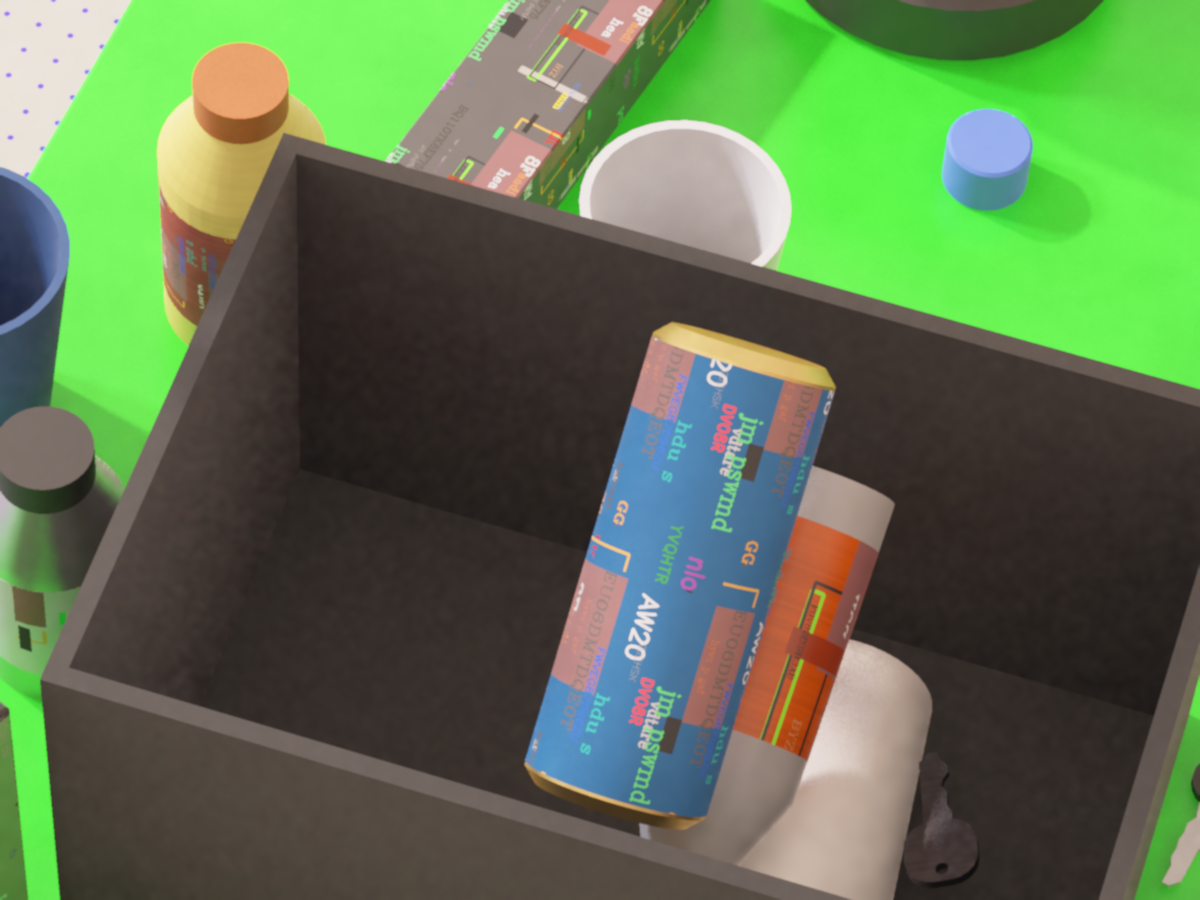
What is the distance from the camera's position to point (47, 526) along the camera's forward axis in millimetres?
1562

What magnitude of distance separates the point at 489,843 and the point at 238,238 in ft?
0.676

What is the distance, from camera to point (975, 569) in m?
1.606

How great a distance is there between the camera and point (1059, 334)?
5.662 feet

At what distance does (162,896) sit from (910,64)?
0.441 m

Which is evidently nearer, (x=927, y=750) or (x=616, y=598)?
(x=616, y=598)

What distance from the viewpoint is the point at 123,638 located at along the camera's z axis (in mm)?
1497

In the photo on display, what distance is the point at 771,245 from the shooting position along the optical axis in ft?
5.253

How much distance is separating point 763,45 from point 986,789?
0.301 m

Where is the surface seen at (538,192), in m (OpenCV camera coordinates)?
(-0.020, -0.084, 1.718)

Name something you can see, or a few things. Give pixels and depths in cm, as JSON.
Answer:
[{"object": "key", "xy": [939, 834], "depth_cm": 155.9}, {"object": "can", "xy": [679, 577], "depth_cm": 143.5}]

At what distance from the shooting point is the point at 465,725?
1629 mm

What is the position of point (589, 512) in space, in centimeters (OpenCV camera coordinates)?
(-0.3, 2.0, 164.8)

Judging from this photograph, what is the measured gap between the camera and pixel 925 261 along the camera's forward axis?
5.709 ft

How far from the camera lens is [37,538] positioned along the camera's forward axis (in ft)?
5.132

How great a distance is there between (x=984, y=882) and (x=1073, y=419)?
0.533 feet

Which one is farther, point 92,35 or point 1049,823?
point 92,35

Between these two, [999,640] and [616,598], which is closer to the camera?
[616,598]
